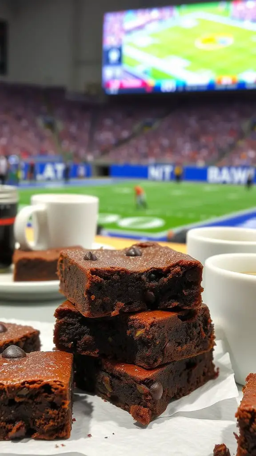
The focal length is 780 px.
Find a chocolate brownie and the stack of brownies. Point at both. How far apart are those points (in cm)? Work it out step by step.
Chocolate brownie: at (135, 335), depth ≈ 37.2 cm
Stack of brownies: at (134, 326), depth ≈ 37.6 cm
Gap in the image plane ≈ 0.4 cm
Depth gap = 37.6 − 37.2 = 0.4 cm
Total distance = √(gap in the image plane² + depth gap²) = √(0.4² + 0.4²) = 0.6 cm
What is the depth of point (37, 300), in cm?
51.5
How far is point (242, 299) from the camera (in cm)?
39.6
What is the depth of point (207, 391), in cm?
39.7
